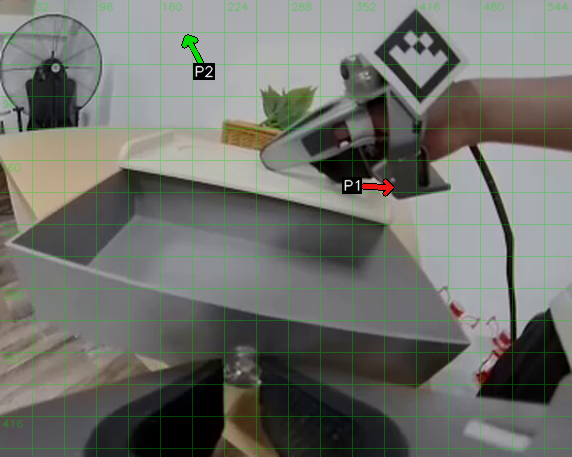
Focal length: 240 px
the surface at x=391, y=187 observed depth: 9.1 in
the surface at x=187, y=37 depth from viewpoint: 43.7 in
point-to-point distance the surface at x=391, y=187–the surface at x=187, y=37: 59.8 in
